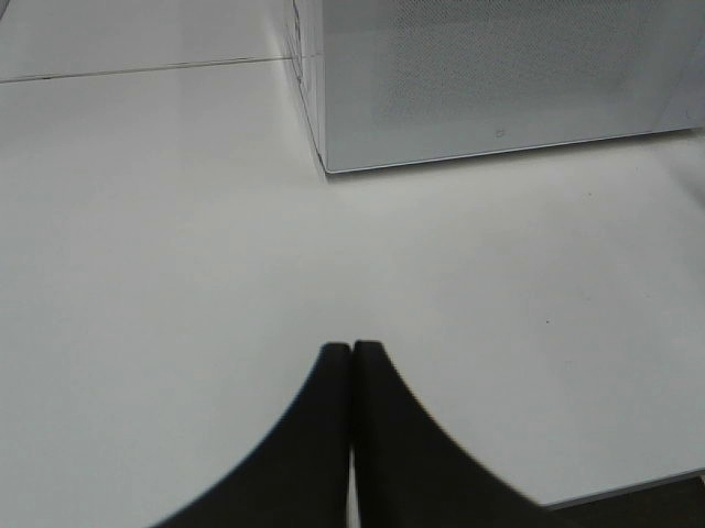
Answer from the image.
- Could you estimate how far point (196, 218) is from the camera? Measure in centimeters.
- 49.3 cm
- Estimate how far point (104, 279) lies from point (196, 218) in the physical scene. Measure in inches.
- 3.7 in
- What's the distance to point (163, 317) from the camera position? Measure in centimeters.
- 42.1 cm
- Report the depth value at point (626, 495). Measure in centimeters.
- 34.1 cm
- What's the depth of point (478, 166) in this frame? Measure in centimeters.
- 54.5 cm
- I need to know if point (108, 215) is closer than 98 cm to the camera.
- Yes
